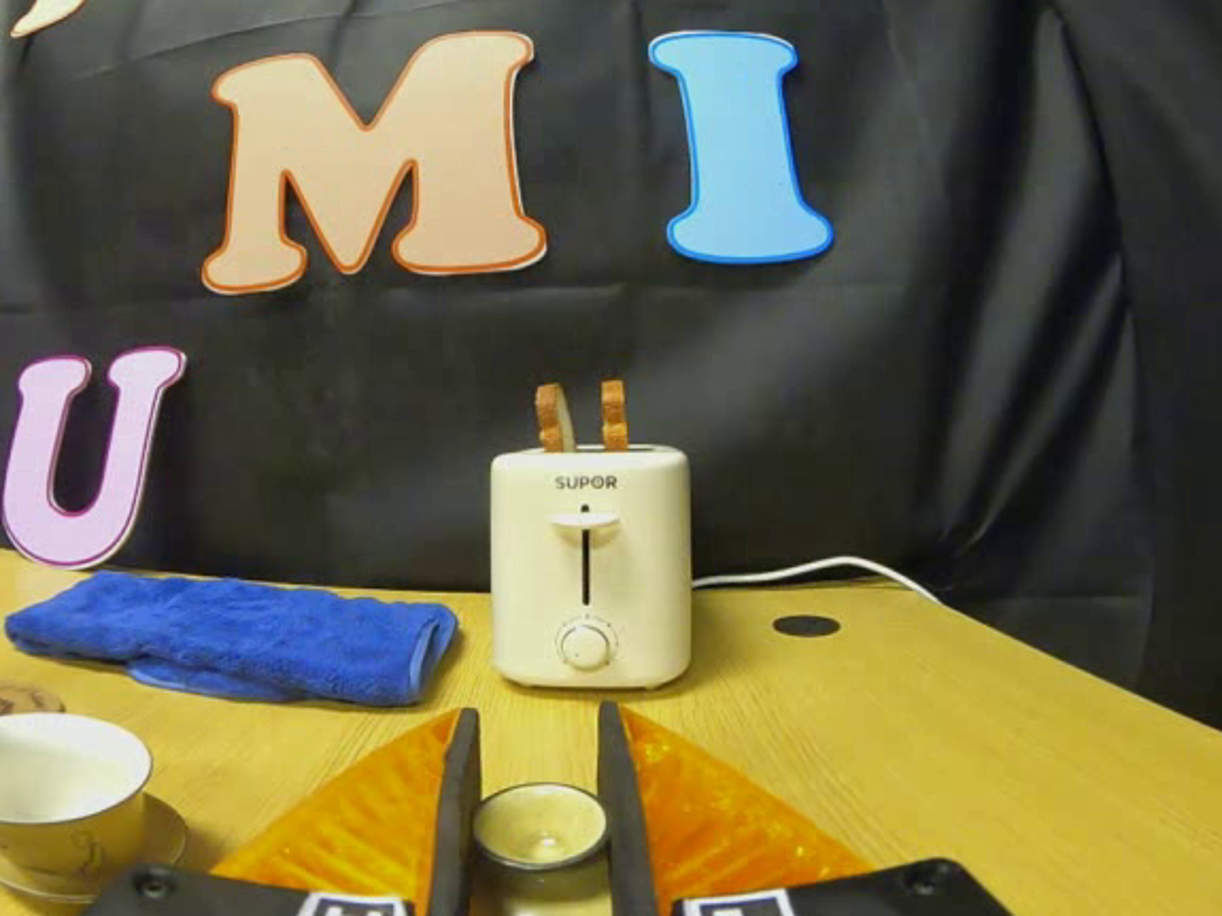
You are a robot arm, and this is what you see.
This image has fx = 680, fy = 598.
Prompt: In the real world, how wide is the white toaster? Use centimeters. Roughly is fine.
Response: 13 centimetres.

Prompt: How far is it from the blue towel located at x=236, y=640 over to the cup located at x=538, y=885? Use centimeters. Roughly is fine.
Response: 40 centimetres.

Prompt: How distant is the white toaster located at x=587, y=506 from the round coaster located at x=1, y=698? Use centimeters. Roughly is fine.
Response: 42 centimetres.

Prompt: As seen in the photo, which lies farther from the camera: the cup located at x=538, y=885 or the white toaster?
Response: The white toaster.

